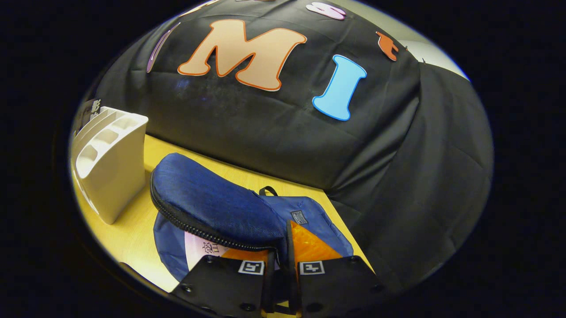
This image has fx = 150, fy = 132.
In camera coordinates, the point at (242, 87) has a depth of 38 centimeters.
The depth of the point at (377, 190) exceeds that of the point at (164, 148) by 26 centimeters.
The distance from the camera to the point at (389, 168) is 63 centimeters.
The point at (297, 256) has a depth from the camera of 8 centimeters.
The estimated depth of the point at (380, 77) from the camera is 41 centimeters.
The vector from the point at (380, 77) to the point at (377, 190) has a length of 68 centimeters.
